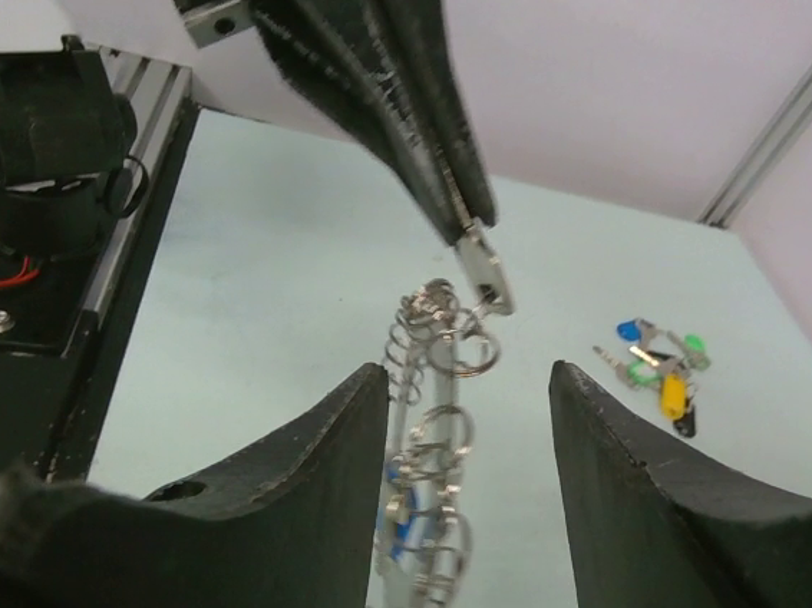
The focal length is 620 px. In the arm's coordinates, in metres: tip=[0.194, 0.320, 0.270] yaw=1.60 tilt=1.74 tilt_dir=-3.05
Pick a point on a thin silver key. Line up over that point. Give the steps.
Thin silver key: at (487, 270)
Where the gripper would land: below the image
Error right in the image ≈ 0.000 m
Error up in the image ≈ 0.027 m
Image right, in the arm's axes = (cos(yaw), sin(yaw)) = (cos(1.60), sin(1.60)) = (-0.029, 1.000)
Image up, in the arm's axes = (-sin(yaw), cos(yaw)) = (-1.000, -0.029)
Move = error right * image right + error up * image up = 0.000 * (-0.029, 1.000) + 0.027 * (-1.000, -0.029) = (-0.027, -0.001) m
Goal = tip + move = (0.194, 0.320) + (-0.027, -0.001) = (0.167, 0.319) m
Distance to move = sqrt((-0.027)^2 + (-0.001)^2) = 0.027 m
Lined up before the move (within 0.02 m)? 0.027 >= 0.02, so no
